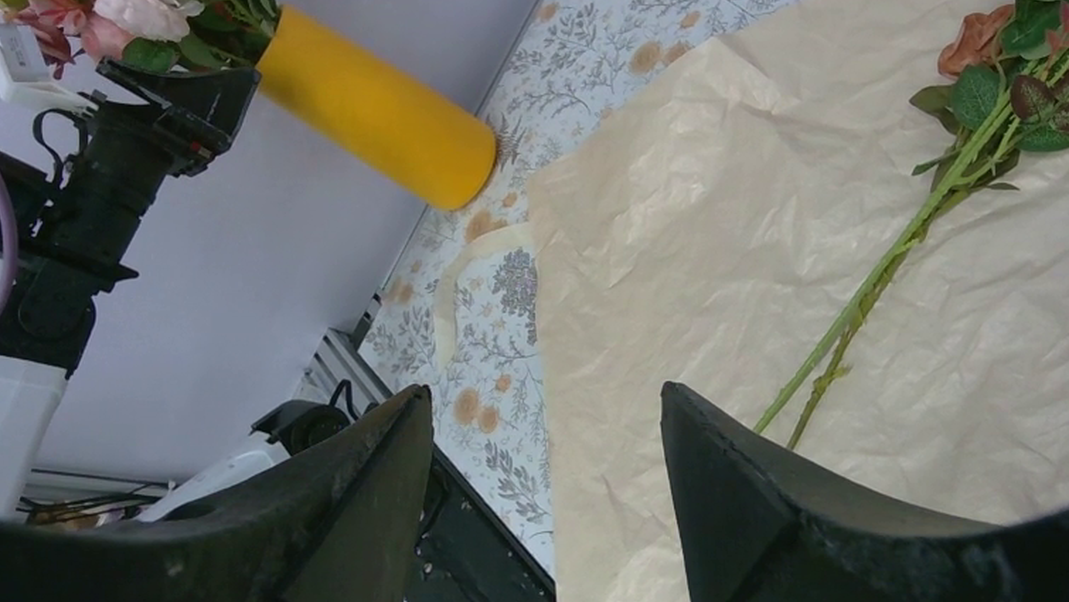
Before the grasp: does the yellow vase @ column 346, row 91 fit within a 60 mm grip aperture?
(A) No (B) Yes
(A) No
